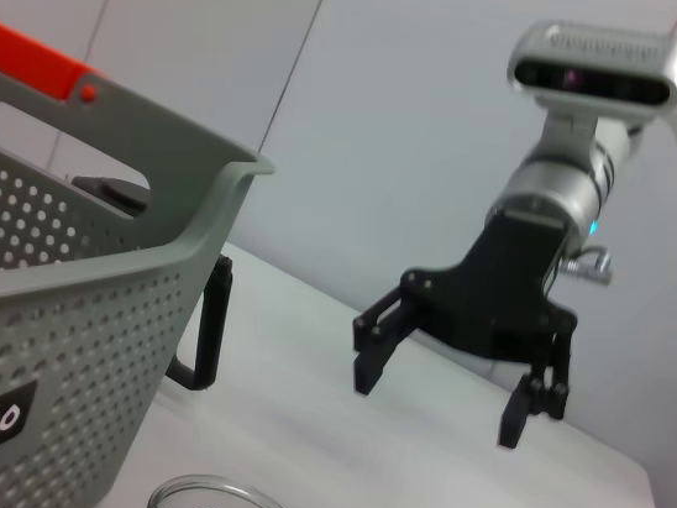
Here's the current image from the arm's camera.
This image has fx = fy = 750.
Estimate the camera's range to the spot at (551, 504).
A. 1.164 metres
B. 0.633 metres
B. 0.633 metres
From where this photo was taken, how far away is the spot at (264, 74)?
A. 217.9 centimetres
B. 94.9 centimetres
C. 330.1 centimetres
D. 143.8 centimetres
B. 94.9 centimetres
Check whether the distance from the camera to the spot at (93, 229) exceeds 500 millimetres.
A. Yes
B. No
B. No
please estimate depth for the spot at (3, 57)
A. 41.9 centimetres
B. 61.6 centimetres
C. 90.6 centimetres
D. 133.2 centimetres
A. 41.9 centimetres
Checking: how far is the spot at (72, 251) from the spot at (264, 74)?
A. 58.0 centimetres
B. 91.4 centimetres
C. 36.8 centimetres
A. 58.0 centimetres
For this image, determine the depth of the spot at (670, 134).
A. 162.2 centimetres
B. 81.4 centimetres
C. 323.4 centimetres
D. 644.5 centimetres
B. 81.4 centimetres
